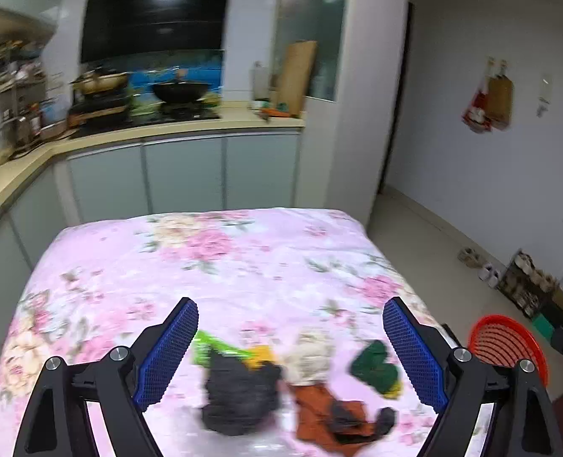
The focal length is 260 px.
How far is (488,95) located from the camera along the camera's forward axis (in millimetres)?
1239

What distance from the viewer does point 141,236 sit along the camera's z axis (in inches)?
16.95

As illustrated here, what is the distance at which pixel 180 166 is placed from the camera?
106.9cm

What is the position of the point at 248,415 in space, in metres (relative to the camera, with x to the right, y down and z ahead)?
(-0.025, 0.139, 0.156)

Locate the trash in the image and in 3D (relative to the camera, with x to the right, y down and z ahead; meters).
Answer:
[242, 391], at (-0.030, 0.123, 0.168)

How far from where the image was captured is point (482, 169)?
5.064ft

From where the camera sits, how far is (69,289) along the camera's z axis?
0.975 feet

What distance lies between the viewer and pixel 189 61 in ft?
4.135

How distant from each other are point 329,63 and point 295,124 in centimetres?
34.7

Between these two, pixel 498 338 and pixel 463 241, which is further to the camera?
pixel 463 241

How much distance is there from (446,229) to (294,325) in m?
2.167

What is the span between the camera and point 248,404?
0.160 meters

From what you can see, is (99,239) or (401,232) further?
(401,232)

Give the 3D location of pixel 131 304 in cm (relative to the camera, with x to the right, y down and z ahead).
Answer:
(-21.1, 10.5, 31.2)

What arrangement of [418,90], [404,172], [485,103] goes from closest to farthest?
[485,103] < [418,90] < [404,172]

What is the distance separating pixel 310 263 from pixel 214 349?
0.249 metres

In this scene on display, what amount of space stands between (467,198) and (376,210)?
0.829 metres

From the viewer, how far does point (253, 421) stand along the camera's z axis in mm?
156
